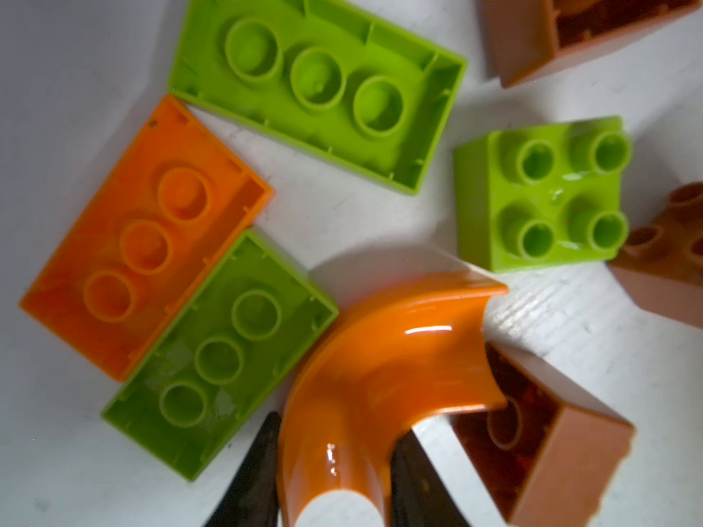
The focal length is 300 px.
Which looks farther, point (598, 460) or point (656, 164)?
point (656, 164)

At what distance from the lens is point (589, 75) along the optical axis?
8.7 cm

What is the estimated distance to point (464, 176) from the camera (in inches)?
3.24

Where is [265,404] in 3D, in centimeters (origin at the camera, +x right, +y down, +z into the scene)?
(-2.8, 4.3, 9.6)

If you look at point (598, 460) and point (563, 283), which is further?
point (563, 283)

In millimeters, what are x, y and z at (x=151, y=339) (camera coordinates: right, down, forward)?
(-54, 19, 77)

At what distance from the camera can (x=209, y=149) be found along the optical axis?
7.2 cm

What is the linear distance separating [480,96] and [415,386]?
7.9cm

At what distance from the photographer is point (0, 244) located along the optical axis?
0.081 meters

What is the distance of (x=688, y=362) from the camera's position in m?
0.106

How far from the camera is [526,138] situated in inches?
2.74

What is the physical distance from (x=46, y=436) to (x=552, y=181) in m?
0.163

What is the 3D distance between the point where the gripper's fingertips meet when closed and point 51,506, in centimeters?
10.0

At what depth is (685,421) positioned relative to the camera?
0.111 m

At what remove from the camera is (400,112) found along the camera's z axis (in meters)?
0.073

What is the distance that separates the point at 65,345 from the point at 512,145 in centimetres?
13.6

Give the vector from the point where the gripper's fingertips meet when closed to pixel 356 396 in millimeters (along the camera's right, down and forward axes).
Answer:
(7, -13, -7)

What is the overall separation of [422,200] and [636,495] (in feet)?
0.420

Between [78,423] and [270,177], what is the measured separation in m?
0.097

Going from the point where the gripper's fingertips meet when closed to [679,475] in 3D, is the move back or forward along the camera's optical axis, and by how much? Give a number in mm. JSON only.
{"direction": "forward", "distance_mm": 20}

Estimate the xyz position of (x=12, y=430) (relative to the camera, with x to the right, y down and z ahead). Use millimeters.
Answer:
(-110, 51, 91)

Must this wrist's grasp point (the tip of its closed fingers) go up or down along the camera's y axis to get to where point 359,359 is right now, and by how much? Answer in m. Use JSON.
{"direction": "up", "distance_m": 0.024}

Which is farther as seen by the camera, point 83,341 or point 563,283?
point 563,283

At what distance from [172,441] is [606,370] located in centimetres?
13.9

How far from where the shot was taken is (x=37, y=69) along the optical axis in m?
0.074
